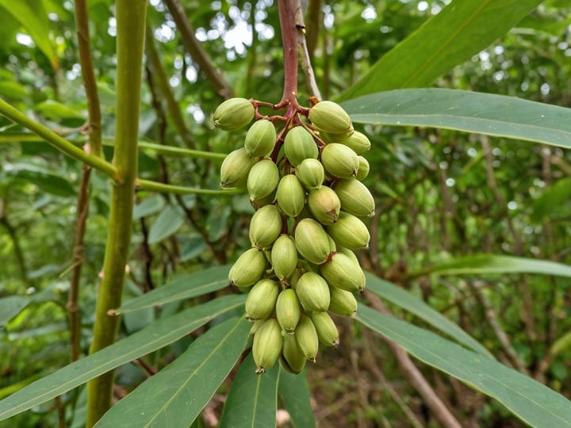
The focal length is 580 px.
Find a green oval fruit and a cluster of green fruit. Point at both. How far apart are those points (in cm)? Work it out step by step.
Green oval fruit: at (267, 345), depth ≈ 25.5 cm
Cluster of green fruit: at (298, 227), depth ≈ 25.3 cm
Offset across the image ≈ 5.4 cm
Depth offset = 25.5 − 25.3 = 0.2 cm
Total distance = √(offset across the image² + depth offset²) = √(5.4² + 0.2²) = 5.4 cm
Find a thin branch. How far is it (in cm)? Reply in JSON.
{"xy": [182, 189], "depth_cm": 31.6}
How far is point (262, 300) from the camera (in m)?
0.257
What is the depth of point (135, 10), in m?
0.260
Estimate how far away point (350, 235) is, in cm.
25.9
